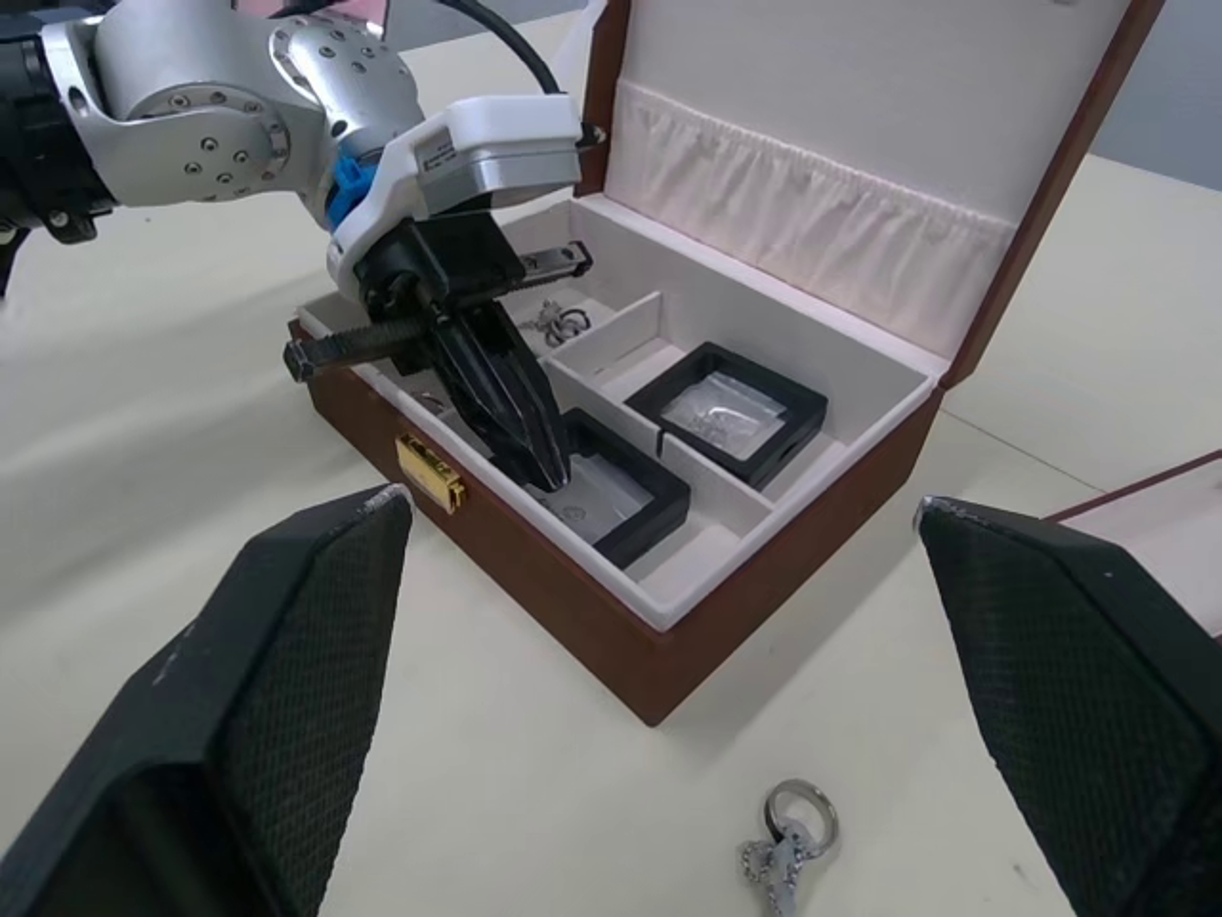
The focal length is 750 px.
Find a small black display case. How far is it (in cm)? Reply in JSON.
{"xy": [749, 419], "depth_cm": 33.7}
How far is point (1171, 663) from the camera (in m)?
0.062
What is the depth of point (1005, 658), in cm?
8.2
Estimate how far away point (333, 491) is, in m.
0.321
